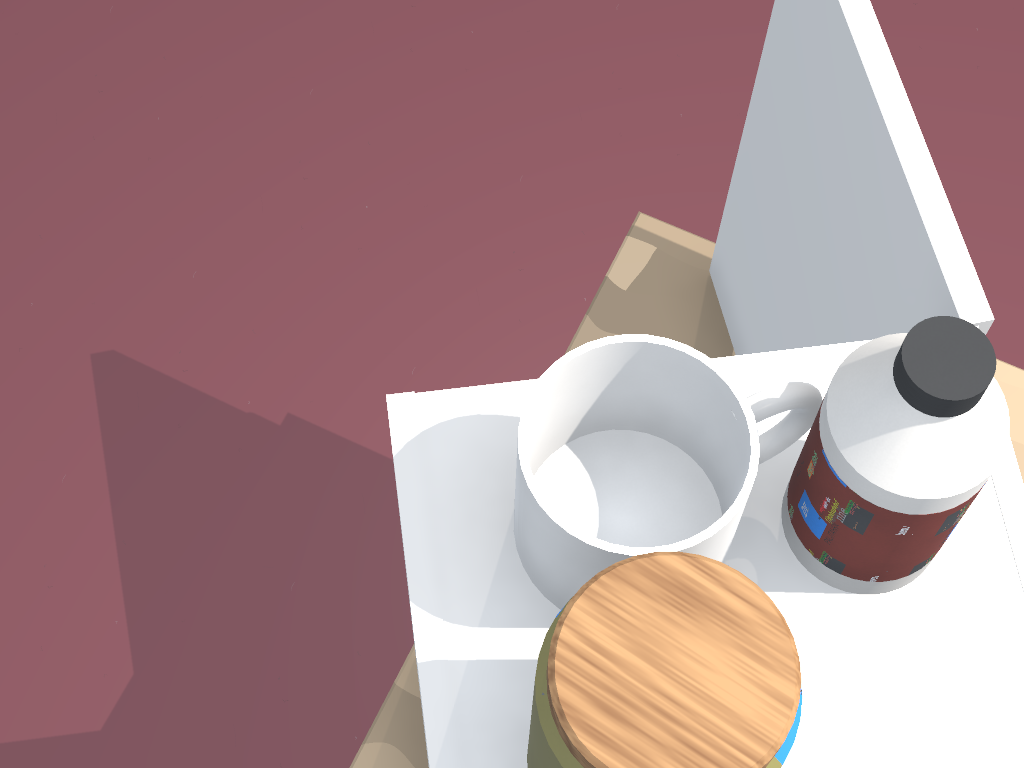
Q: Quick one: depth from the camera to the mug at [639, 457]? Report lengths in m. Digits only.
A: 0.681
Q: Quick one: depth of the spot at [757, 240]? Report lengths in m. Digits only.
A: 1.001
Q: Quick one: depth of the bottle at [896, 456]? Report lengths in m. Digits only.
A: 0.568
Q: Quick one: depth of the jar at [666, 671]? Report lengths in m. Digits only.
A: 0.517
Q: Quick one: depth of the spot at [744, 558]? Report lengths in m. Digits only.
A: 0.668
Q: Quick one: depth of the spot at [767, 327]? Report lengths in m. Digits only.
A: 1.016
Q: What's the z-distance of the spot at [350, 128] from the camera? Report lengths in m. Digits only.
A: 1.984
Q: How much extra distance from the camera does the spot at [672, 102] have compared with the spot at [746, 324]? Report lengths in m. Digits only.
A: 0.944
